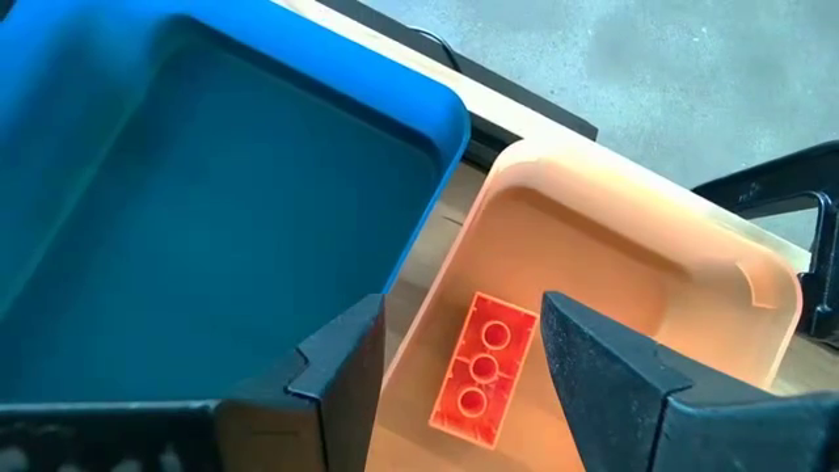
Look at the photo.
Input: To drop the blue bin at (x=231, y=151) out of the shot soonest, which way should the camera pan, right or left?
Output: right
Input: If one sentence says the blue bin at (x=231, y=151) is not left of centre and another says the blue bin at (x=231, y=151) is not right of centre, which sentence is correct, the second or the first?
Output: the second
